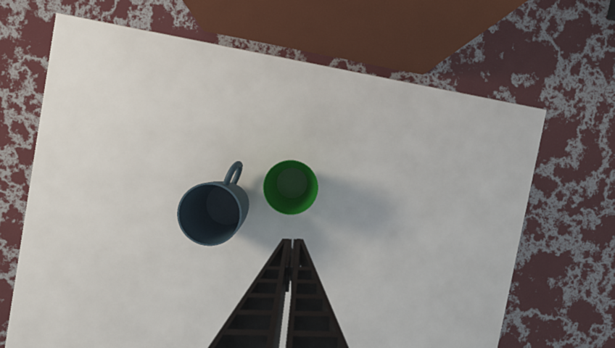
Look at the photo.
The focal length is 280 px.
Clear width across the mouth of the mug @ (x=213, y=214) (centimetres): 9 centimetres
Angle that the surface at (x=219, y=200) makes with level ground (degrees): 0 degrees
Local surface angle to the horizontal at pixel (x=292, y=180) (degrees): 0 degrees
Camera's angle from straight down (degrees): 3 degrees
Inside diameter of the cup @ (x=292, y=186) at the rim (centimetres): 8 centimetres
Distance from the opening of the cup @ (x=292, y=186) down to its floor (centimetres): 10 centimetres
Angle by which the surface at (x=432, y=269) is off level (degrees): 0 degrees
